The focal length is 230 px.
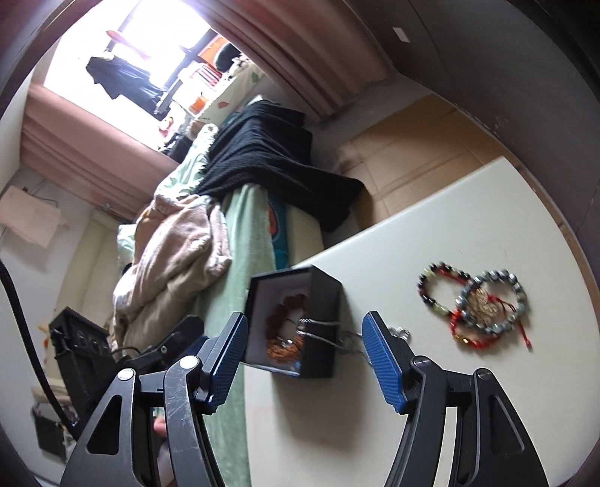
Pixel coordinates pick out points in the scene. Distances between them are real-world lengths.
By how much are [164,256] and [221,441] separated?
0.446 metres

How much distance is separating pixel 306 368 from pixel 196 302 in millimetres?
377

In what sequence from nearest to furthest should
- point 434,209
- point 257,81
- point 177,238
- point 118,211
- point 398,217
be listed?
point 434,209, point 398,217, point 177,238, point 257,81, point 118,211

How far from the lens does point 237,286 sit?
43.4cm

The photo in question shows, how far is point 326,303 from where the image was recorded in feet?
0.797

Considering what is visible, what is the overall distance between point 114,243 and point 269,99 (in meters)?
1.968

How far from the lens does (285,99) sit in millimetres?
1211

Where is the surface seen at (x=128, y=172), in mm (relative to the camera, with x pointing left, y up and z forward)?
(1449, 711, 1417)

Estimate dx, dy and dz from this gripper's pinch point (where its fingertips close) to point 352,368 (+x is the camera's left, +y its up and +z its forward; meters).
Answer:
(-0.051, -0.081, 0.091)

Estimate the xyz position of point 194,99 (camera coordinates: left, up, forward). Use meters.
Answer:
(0.907, 1.328, 1.445)

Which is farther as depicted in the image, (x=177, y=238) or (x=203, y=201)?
(x=203, y=201)

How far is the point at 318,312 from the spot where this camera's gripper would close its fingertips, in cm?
10.3

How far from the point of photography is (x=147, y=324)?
1.776 ft

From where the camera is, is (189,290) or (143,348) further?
(143,348)

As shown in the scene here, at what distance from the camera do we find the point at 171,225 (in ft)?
1.737

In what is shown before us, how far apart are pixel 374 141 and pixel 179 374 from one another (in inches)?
46.15

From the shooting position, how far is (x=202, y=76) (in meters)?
1.513

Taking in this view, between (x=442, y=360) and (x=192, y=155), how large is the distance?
1.282m

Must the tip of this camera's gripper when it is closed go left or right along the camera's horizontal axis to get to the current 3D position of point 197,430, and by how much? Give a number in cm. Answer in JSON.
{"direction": "left", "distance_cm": 3.0}

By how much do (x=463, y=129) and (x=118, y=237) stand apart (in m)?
1.746

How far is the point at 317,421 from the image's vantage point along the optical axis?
0.700 feet

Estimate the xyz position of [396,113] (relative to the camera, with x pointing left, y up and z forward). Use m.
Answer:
(-0.487, 0.748, 0.955)

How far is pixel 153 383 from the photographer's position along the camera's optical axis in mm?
64

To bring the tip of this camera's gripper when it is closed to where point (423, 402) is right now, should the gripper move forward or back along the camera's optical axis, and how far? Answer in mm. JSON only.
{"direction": "back", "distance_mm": 76}

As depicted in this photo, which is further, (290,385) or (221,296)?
(221,296)

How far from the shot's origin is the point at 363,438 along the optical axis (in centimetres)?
17.4

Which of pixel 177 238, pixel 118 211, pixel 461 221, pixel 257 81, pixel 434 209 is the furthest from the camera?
pixel 118 211
